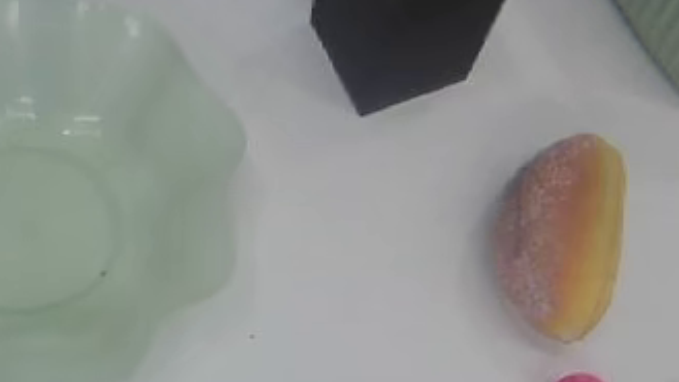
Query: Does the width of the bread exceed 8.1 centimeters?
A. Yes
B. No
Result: B. No
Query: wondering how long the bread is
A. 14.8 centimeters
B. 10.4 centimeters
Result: B. 10.4 centimeters
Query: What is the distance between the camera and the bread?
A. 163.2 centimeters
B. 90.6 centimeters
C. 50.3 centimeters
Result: C. 50.3 centimeters
